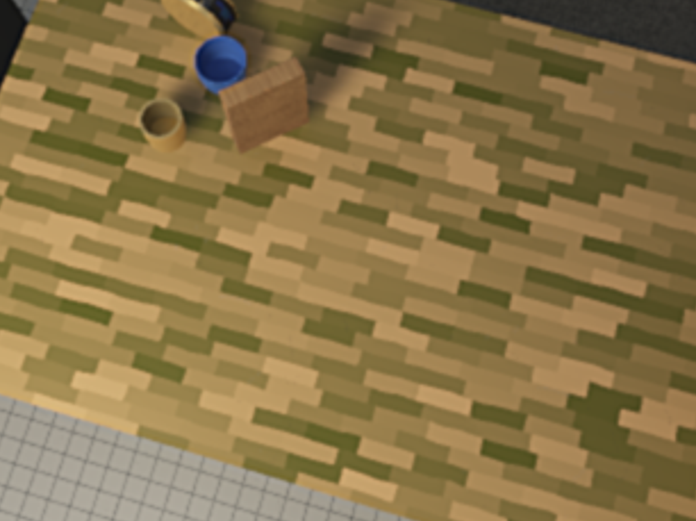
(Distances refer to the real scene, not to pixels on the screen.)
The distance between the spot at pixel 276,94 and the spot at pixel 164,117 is 17.8 cm.
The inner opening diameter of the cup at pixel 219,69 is 5.5 cm.
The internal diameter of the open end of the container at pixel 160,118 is 4.1 cm.
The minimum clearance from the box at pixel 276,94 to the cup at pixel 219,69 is 4.5 cm.
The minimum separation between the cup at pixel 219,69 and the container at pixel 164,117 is 4.1 cm.
